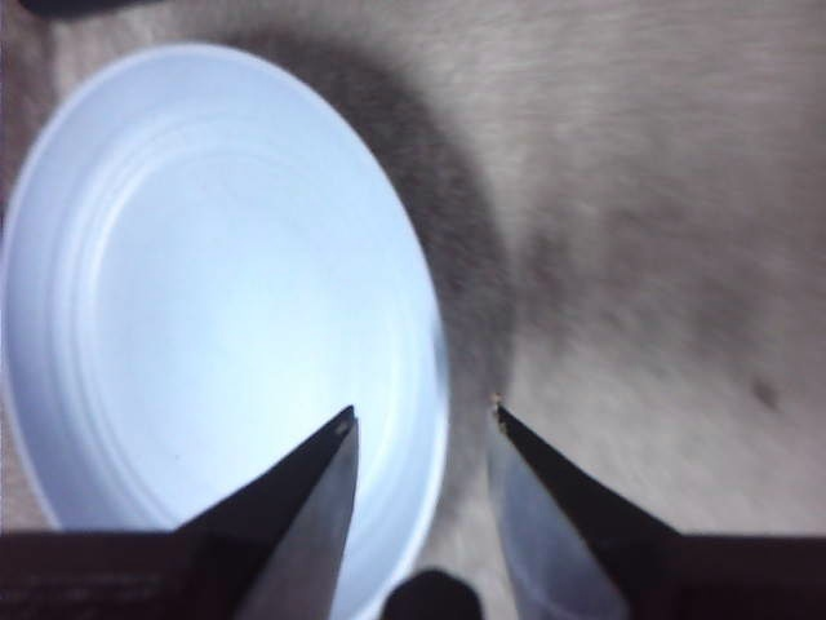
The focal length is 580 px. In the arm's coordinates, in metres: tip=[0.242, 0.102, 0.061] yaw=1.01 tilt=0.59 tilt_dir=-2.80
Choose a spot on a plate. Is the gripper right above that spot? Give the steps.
Plate: at (216, 278)
Where the gripper would land: (509, 408)
Error right in the image ≈ -0.107 m
Error up in the image ≈ 0.038 m
Image right, in the arm's axes = (cos(yaw), sin(yaw)) = (cos(1.01), sin(1.01)) = (0.532, 0.847)
Image up, in the arm's axes = (-sin(yaw), cos(yaw)) = (-0.847, 0.532)
Move = error right × image right + error up × image up = -0.107 × (0.532, 0.847) + 0.038 × (-0.847, 0.532) = (-0.089, -0.070) m
Goal = tip + move = (0.242, 0.102) + (-0.089, -0.070) = (0.153, 0.032) m
Distance to move = √((-0.089)² + (-0.070)²) = 0.113 m
Lined up (within 0.02 m)? 0.113 ≥ 0.02, so no
